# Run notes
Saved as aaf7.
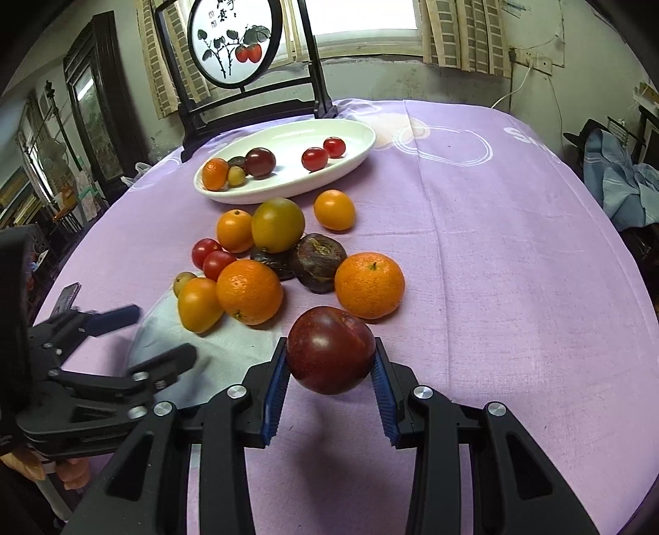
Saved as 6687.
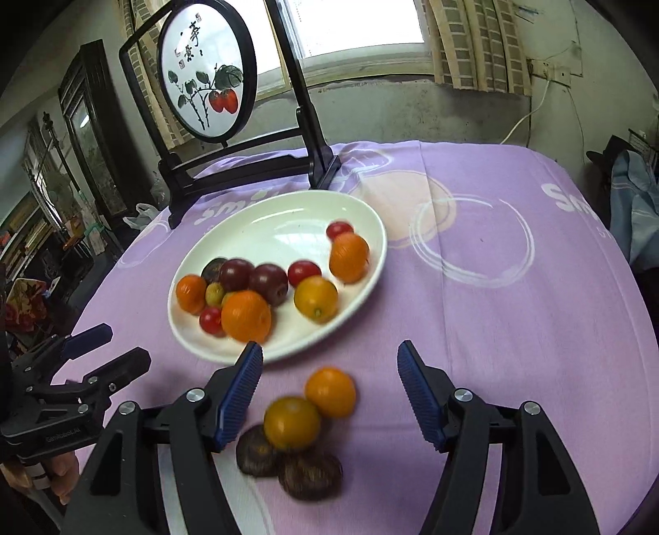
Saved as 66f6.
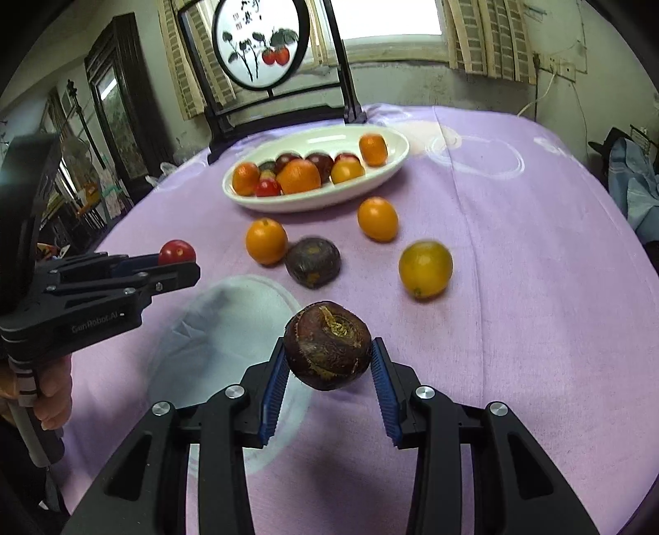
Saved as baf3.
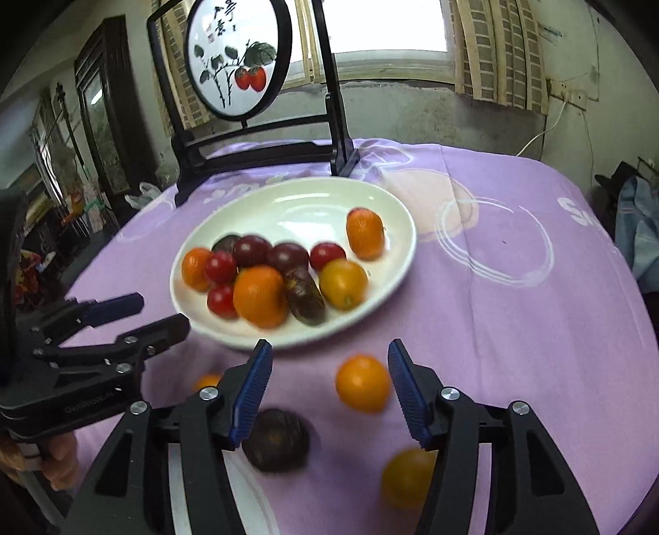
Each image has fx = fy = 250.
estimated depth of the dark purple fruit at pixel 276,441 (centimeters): 12.7
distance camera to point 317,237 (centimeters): 27.5
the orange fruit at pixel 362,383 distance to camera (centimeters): 14.1
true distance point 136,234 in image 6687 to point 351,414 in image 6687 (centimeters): 176.9
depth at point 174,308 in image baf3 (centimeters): 24.0
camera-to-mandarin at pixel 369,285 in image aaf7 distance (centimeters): 14.4
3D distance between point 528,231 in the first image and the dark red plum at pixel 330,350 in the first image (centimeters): 21.8
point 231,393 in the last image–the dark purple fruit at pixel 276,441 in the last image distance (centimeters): 7.4
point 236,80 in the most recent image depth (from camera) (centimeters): 29.8
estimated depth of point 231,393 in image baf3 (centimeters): 7.8
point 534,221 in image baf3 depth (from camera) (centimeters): 23.6
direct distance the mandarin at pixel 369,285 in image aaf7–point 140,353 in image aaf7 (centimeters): 19.8
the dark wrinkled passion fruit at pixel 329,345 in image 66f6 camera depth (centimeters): 10.3
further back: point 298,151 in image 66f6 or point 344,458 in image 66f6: point 298,151 in image 66f6
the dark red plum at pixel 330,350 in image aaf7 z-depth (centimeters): 9.5
